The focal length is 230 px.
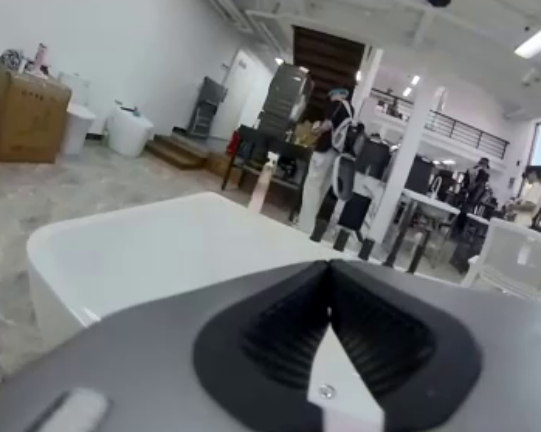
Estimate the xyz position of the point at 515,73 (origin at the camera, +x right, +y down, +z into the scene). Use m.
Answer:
(3.148, -1.685, 1.557)

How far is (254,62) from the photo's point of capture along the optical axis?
4.466 metres

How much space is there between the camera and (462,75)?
78.85 inches

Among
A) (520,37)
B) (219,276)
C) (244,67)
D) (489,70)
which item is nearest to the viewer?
(219,276)

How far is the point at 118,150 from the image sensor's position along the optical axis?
8.728ft

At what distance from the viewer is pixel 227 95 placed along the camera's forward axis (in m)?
4.505

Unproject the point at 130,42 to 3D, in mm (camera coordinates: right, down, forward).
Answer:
(-1877, -1951, 2291)

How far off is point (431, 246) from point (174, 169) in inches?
136.69

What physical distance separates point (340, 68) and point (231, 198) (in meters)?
2.843

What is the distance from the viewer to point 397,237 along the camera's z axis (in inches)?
31.88

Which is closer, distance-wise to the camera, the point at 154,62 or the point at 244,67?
the point at 154,62

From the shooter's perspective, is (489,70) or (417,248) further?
(489,70)

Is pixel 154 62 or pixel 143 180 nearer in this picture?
pixel 143 180

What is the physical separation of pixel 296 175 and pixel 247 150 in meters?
0.804

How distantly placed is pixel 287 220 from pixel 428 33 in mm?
2989

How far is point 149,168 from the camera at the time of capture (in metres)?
2.659

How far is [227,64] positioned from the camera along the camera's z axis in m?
4.001

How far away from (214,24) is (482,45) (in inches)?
162.72

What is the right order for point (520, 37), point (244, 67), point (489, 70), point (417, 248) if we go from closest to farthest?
1. point (417, 248)
2. point (520, 37)
3. point (489, 70)
4. point (244, 67)

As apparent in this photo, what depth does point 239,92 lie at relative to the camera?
479.1cm

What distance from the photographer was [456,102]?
316.6 centimetres

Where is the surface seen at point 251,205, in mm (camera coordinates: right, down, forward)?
(-73, -41, 944)

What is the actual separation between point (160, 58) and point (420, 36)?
3.550 m
